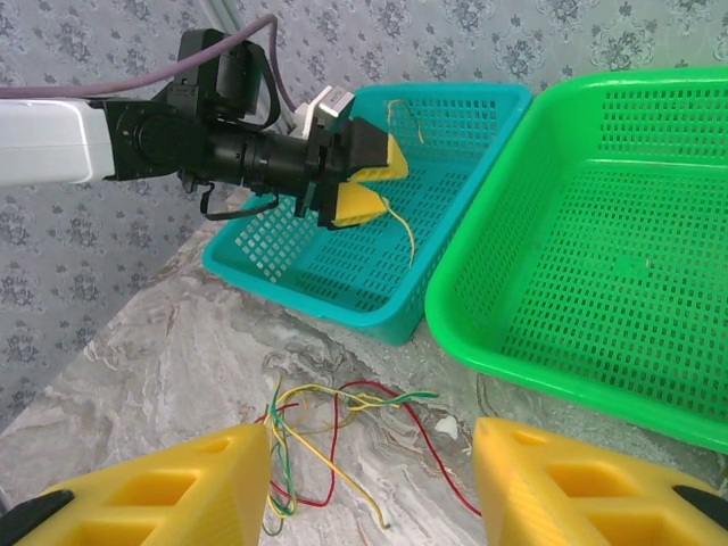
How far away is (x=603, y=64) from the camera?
1.670 ft

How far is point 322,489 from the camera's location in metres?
0.390

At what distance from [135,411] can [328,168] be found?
0.373m

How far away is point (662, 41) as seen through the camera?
0.462 m

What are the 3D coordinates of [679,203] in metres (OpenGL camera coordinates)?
(0.323, 0.072, -0.452)

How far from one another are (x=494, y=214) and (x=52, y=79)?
1.977ft

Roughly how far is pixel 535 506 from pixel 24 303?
0.753 meters

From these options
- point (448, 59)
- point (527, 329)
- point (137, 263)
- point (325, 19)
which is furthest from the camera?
point (137, 263)

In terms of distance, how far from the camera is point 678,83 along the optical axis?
43.8 centimetres

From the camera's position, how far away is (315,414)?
1.443 ft

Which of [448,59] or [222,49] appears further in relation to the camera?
[448,59]

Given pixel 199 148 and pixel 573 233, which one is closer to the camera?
pixel 199 148

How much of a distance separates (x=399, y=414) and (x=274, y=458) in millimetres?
128

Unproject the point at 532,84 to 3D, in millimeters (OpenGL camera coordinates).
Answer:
(217, 245, -573)

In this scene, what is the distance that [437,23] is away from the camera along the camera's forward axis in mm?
579

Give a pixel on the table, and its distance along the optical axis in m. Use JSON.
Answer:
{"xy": [171, 341], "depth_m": 0.579}

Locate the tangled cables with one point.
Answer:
(330, 427)

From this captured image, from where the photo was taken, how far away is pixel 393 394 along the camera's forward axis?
42.6cm

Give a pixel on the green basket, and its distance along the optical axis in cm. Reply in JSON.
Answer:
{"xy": [455, 273], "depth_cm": 37.7}

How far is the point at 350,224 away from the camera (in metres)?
0.474
